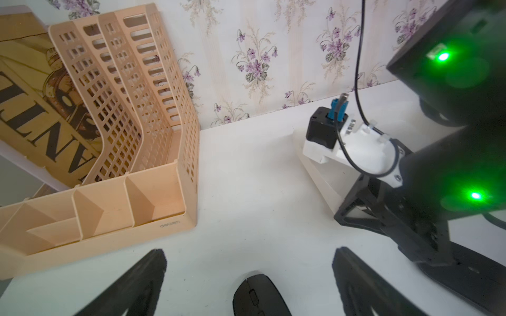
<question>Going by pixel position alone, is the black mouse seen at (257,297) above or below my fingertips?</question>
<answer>Below</answer>
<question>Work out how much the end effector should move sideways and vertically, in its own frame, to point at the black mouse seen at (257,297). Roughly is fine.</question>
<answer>1 centimeter to the right and 14 centimeters down</answer>
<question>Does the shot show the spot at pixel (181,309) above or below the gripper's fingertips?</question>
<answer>Below</answer>
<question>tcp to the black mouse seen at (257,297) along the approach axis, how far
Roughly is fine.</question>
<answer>About 5 centimeters</answer>
